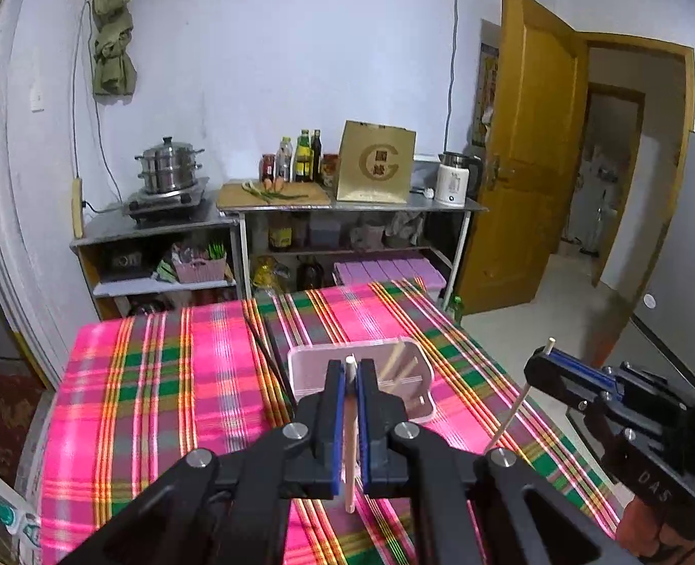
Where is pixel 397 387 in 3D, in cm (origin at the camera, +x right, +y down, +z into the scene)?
(5.4, 11.4, 32.3)

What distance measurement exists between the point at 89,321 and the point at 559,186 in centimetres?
262.1

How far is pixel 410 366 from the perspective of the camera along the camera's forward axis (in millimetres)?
349

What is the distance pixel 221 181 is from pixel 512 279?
1803 mm

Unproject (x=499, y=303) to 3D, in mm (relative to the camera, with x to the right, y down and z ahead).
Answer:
(1000, 136, 1886)

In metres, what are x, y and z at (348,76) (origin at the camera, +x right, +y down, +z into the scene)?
(0.003, -1.019, 1.306)

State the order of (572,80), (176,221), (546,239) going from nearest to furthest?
1. (176,221)
2. (572,80)
3. (546,239)

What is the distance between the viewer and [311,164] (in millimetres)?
1444

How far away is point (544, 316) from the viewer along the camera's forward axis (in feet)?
6.212

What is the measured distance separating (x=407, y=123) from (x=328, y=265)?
891 millimetres

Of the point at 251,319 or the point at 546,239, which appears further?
the point at 546,239

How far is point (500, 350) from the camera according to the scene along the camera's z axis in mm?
1578

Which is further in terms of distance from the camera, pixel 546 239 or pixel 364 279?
pixel 546 239

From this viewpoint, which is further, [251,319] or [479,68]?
[479,68]

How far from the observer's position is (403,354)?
36.1 cm

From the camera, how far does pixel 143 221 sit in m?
1.004

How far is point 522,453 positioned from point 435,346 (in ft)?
0.835

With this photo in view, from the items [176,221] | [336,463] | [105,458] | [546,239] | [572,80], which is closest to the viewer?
[336,463]

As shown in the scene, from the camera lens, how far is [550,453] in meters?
0.342

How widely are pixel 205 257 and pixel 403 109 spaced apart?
122.0 cm

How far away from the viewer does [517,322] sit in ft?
5.969

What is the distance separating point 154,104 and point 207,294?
976mm

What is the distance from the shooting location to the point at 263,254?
1506 millimetres
